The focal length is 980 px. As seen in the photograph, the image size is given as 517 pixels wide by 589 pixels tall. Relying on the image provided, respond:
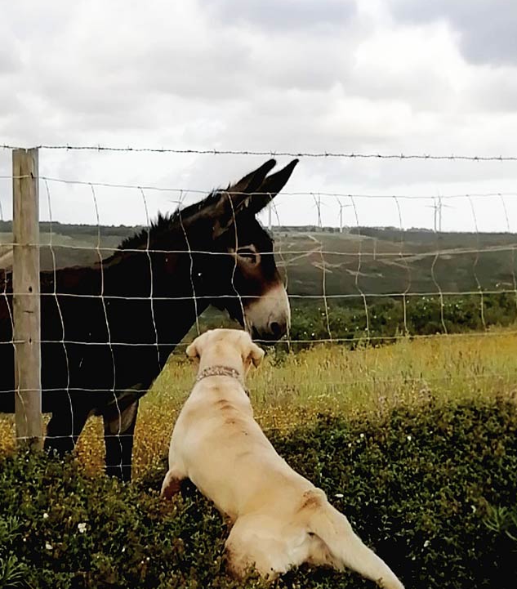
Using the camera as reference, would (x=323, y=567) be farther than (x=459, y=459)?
No

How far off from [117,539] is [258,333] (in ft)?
5.99

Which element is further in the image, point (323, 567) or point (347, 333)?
point (347, 333)

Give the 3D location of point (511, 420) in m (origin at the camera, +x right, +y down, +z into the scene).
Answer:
(2.03, 1.01, 7.84)

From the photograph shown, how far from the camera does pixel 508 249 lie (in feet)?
27.0

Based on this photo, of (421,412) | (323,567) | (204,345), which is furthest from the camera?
(421,412)

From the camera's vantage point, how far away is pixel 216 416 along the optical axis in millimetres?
6129

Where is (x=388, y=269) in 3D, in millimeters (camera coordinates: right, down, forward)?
(1006, -195, 7600)

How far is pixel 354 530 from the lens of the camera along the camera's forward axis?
6.38 metres

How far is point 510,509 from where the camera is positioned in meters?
6.42

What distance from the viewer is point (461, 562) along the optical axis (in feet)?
19.7

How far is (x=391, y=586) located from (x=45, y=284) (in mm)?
2968

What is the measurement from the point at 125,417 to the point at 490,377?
127 inches

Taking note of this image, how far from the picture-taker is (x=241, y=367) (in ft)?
20.7

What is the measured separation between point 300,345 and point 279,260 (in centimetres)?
68

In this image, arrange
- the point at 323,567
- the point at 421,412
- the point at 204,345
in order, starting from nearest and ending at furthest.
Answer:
the point at 323,567, the point at 204,345, the point at 421,412

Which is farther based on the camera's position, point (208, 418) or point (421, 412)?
point (421, 412)

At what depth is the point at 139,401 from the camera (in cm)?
679

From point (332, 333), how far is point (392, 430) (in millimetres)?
892

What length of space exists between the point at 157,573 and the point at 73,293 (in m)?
2.15

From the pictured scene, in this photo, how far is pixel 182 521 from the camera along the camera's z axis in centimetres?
586

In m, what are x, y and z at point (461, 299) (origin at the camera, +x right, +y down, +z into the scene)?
(1.65, 0.04, 7.98)

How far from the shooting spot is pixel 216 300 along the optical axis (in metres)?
6.77
